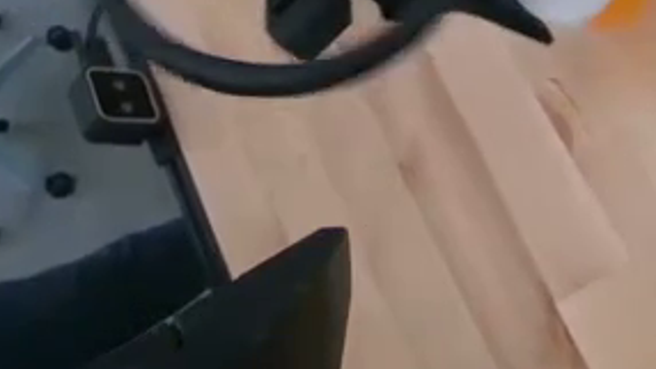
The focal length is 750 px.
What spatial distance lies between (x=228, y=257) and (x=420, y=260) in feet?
0.491

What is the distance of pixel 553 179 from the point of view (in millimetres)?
359

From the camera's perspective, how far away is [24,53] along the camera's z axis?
2.180 meters

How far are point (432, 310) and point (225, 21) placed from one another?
9.60 inches

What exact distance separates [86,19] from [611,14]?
6.423 ft

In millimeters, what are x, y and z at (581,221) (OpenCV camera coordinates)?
(124, 18, 349)

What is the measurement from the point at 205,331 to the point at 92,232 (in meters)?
2.039

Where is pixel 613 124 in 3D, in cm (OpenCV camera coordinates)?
(13.8, -2.8, 33.9)

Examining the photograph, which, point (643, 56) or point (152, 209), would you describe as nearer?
point (643, 56)

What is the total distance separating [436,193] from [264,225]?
130 millimetres

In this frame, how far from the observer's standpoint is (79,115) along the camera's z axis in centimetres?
52.3

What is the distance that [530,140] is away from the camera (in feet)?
1.207

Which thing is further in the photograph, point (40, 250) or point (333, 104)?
point (40, 250)

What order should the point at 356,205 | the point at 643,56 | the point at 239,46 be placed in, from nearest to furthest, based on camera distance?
the point at 643,56 < the point at 356,205 < the point at 239,46

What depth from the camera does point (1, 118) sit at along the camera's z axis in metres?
2.301

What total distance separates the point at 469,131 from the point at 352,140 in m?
0.079

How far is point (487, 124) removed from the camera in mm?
384

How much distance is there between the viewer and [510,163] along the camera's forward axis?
375 millimetres

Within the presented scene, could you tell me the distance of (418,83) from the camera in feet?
1.354

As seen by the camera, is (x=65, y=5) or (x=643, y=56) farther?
(x=65, y=5)

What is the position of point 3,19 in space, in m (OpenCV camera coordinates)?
(-0.919, -0.485, 2.322)

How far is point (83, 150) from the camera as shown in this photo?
2.065 m

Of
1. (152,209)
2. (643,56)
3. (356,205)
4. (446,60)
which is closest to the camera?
(643,56)
